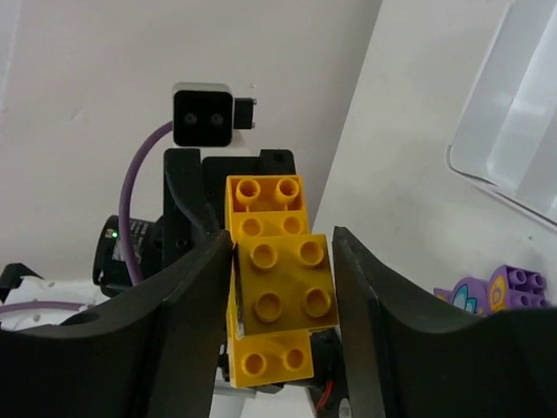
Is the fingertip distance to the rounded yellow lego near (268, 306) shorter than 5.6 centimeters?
yes
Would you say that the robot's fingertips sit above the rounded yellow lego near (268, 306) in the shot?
yes
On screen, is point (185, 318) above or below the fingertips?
below
